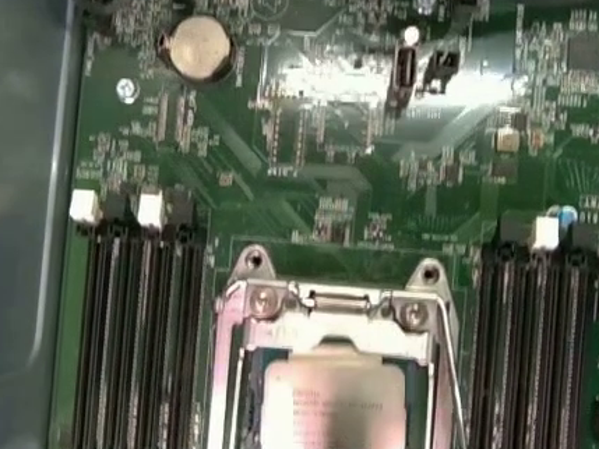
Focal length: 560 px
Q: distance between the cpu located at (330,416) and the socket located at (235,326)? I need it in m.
~0.040 m
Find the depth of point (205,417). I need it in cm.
~17.4 cm
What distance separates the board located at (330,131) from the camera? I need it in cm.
~17.9 cm
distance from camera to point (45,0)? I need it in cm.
~16.7 cm
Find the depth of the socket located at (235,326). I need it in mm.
~173 mm
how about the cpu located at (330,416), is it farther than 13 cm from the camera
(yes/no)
yes
